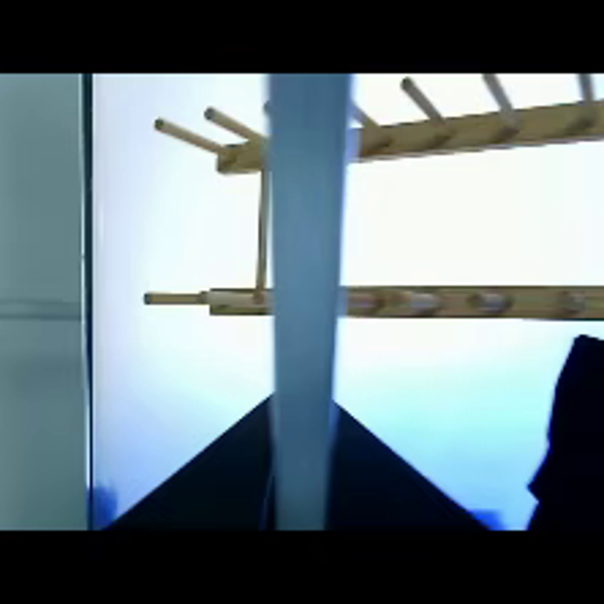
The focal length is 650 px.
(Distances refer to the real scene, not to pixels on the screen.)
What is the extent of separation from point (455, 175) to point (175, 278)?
0.730 ft

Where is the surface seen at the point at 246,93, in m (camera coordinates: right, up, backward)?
(-0.041, 0.153, -0.481)

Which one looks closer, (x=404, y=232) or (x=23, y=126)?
(x=404, y=232)

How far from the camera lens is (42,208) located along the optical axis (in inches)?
22.53

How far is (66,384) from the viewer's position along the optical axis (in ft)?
1.81

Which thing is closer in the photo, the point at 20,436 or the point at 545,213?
the point at 545,213

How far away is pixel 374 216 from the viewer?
1.417 feet

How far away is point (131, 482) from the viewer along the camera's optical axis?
1.693ft

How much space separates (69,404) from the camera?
0.55 metres

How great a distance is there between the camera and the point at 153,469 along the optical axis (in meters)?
0.51

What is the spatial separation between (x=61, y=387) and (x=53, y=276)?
0.10m

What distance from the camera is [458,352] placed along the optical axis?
0.41 meters

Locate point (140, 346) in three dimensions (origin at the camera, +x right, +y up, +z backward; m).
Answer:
(-0.129, -0.036, -0.516)

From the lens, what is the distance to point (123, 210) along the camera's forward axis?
1.734 ft

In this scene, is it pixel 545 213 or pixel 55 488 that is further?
pixel 55 488

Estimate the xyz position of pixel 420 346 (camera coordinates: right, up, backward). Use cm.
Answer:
(7.5, -2.8, -41.5)

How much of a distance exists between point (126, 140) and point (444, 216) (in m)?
0.27

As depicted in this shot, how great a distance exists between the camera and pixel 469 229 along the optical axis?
404 mm

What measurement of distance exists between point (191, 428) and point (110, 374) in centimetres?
9.1

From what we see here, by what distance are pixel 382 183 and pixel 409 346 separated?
108mm

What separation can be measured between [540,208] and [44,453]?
0.44 metres
